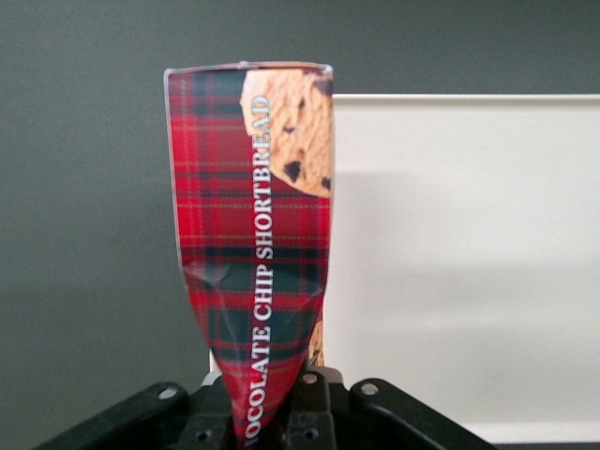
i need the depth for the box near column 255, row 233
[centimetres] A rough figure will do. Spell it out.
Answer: Eight centimetres
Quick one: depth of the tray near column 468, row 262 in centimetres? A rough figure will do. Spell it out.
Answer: Twenty-nine centimetres
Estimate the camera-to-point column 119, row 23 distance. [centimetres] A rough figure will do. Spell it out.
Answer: Twenty-seven centimetres
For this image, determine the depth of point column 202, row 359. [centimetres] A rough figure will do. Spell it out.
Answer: Twenty-nine centimetres
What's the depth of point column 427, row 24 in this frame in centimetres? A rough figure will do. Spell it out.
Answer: Twenty-eight centimetres
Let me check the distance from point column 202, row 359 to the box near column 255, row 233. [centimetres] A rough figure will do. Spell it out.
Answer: Twenty-four centimetres
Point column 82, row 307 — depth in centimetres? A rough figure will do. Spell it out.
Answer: Twenty-eight centimetres
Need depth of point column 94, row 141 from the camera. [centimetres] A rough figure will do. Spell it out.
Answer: Twenty-seven centimetres
